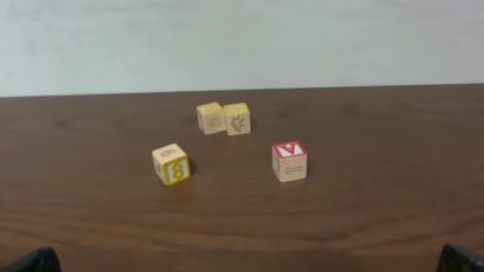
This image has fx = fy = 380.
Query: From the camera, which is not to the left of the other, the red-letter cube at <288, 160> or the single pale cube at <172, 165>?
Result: the red-letter cube
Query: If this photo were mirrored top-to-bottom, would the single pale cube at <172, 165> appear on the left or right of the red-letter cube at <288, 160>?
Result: left
